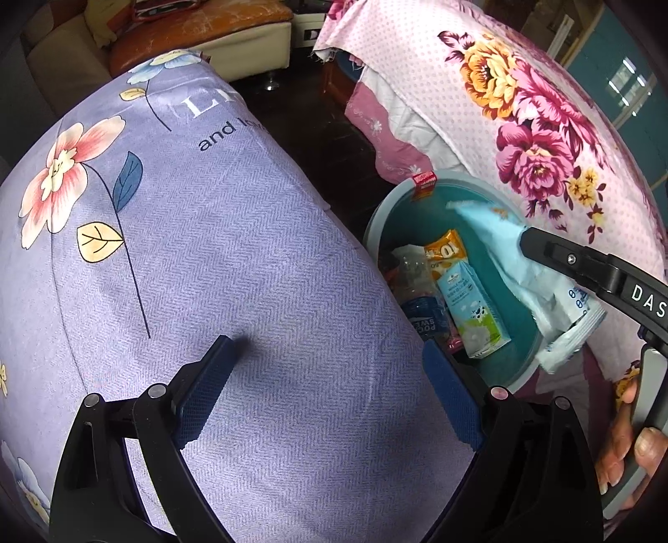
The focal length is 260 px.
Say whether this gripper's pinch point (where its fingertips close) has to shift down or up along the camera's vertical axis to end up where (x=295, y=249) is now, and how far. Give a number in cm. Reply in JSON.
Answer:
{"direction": "up", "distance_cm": 4.6}

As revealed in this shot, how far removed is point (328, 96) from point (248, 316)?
0.796 metres

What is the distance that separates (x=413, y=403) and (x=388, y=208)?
158 millimetres

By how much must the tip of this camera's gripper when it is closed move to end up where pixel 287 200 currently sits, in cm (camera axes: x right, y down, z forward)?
(-2.2, -7.6, 1.3)

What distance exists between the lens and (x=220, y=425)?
10.3 cm

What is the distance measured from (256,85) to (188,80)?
37.57 inches

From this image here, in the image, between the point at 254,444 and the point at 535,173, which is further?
the point at 535,173

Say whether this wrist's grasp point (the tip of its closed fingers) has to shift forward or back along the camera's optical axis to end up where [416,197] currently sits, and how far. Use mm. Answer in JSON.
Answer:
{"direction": "forward", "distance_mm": 120}

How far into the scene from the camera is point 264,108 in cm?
86.1

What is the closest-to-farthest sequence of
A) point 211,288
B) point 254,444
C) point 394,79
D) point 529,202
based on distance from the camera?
point 254,444, point 211,288, point 529,202, point 394,79

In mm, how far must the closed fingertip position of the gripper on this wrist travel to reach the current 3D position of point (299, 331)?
16

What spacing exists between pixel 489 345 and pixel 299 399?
231 millimetres

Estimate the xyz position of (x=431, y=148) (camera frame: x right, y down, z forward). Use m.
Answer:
(0.200, -0.236, 0.421)

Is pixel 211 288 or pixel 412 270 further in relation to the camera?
pixel 412 270

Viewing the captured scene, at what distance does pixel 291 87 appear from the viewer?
3.015 ft

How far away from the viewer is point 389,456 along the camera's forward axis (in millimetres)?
106

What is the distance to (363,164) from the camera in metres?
0.807

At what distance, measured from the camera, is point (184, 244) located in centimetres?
13.0

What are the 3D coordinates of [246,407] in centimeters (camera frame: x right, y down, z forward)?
(-3.9, 6.5, 10.8)

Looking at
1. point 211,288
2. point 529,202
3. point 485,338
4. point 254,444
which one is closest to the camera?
point 254,444

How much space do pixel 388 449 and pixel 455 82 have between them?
44.9cm

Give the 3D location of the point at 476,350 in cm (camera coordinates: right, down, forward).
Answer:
(17.1, 9.0, 24.9)

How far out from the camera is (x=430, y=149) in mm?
427

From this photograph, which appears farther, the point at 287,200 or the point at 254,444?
the point at 287,200

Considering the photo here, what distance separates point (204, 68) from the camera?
0.194 meters

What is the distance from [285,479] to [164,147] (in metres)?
0.231

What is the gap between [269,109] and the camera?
86.2 cm
